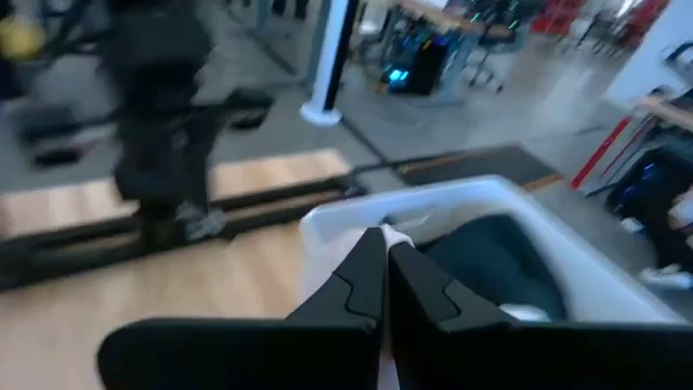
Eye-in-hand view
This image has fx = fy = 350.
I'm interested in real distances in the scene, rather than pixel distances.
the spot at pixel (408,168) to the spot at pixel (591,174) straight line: 4.4 ft
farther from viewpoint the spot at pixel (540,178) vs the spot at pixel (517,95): the spot at pixel (517,95)
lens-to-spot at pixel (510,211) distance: 1.4 ft
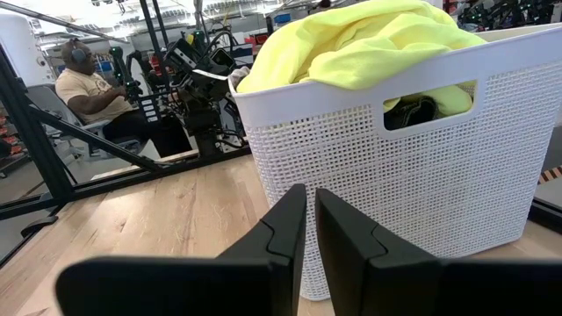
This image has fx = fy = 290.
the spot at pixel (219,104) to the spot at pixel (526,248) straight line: 1.9 ft
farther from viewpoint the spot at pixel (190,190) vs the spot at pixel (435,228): the spot at pixel (190,190)
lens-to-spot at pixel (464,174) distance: 0.8 ft
